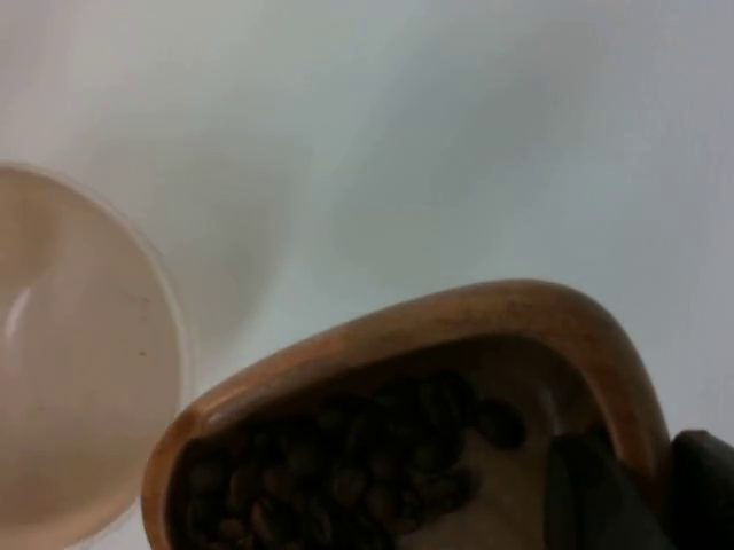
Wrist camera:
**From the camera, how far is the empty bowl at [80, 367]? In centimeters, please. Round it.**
38 cm

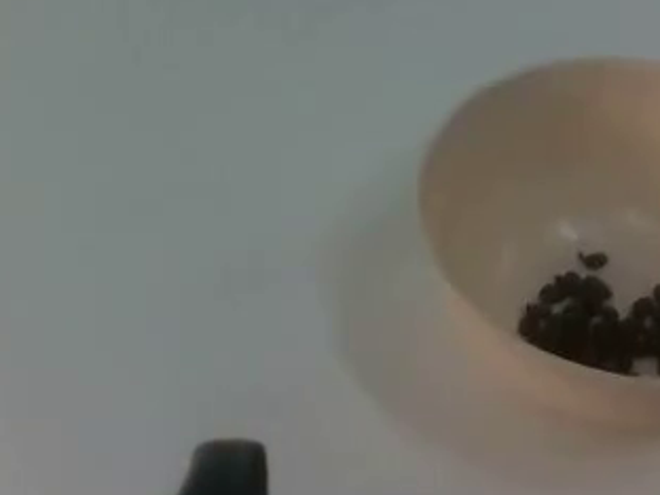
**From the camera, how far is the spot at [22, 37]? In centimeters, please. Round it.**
60 cm

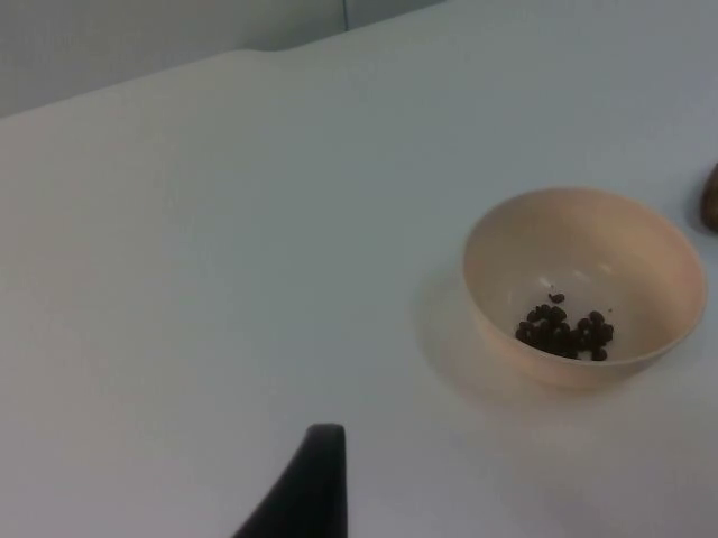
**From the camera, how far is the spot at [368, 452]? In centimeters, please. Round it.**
43 cm

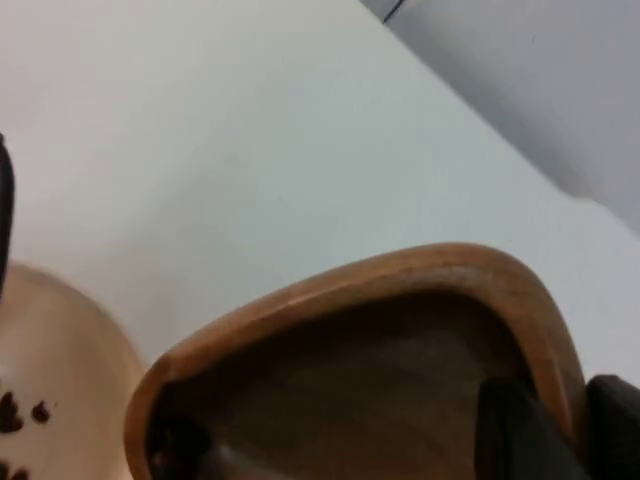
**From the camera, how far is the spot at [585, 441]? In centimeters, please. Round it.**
12 cm

